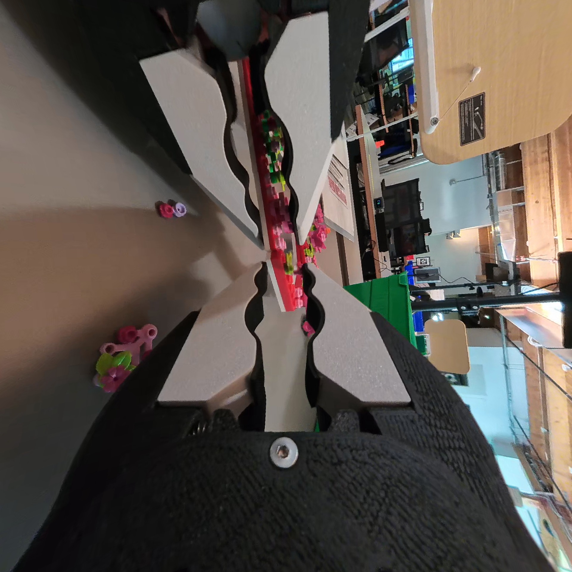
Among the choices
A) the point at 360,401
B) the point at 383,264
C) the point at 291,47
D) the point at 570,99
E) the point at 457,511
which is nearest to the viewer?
the point at 457,511

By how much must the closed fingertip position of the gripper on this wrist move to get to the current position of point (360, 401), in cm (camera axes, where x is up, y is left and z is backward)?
(-4.4, -2.0, 9.0)

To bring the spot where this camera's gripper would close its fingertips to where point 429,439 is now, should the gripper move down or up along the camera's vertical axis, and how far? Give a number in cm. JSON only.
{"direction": "down", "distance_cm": 4.9}

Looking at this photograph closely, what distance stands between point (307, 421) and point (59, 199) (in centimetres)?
26.4

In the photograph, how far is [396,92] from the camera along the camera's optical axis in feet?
13.18

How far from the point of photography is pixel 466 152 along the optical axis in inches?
17.18

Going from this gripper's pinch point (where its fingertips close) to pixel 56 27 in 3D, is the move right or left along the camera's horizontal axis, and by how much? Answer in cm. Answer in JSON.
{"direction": "left", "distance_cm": 9.2}

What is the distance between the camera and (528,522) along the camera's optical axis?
4793 mm

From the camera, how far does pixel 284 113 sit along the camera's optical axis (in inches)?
3.84

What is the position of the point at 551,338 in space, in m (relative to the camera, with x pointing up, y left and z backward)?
(-0.788, -3.974, -3.595)

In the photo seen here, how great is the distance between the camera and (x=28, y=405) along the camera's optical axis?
80mm

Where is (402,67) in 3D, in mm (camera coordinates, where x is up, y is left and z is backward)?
(3591, -1914, -3949)

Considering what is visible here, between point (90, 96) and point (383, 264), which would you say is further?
point (383, 264)

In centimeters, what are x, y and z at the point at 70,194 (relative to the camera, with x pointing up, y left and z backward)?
(3.6, 8.6, -9.5)

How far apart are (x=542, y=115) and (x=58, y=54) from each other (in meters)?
0.63

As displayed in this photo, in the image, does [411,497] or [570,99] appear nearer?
[411,497]

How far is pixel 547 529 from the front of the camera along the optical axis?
4.62m

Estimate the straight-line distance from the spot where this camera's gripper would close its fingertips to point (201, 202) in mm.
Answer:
68

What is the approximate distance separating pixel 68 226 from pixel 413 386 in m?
0.13

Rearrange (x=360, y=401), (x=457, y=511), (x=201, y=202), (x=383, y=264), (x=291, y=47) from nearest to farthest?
(x=457, y=511)
(x=360, y=401)
(x=291, y=47)
(x=201, y=202)
(x=383, y=264)

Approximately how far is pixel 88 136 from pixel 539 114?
2.065ft

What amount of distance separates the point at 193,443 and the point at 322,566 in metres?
0.03

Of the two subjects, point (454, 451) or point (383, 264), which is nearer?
point (454, 451)

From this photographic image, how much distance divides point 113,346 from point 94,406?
0.02 meters

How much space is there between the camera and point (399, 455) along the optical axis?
0.162 ft

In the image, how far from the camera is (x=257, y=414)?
0.18 m

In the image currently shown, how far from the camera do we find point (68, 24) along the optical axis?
0.328 ft
